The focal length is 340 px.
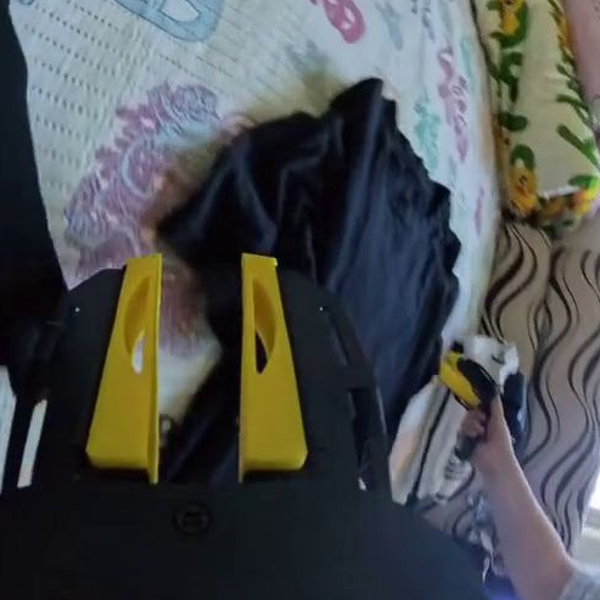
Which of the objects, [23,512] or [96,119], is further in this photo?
[96,119]

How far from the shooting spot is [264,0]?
0.652 feet

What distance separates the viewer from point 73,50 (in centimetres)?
11.5

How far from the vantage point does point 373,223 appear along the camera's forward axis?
1.127 feet

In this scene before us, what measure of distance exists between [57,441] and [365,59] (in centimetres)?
40.0

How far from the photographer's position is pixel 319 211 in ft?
0.844

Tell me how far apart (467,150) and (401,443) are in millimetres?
591

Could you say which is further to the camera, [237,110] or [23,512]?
[237,110]

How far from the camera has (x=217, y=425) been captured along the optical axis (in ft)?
0.751

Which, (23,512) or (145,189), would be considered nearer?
(23,512)

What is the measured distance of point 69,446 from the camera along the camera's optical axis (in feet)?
0.185

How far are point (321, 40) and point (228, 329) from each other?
0.259 m

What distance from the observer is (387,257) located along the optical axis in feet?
1.246

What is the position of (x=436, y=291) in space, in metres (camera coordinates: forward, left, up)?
(0.502, -0.203, 0.008)

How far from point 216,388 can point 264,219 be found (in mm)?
119

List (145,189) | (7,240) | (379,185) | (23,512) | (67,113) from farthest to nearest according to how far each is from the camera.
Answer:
(379,185) → (145,189) → (67,113) → (7,240) → (23,512)

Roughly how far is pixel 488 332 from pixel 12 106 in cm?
124.4

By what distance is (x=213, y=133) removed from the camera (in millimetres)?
192

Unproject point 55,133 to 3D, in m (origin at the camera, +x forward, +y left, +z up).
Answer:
(0.121, 0.114, 0.079)

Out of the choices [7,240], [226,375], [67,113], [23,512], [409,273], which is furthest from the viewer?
[409,273]

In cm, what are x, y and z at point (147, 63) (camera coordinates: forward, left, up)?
(14.8, 7.9, 13.2)

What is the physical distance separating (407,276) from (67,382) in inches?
16.16

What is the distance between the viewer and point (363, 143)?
282 mm
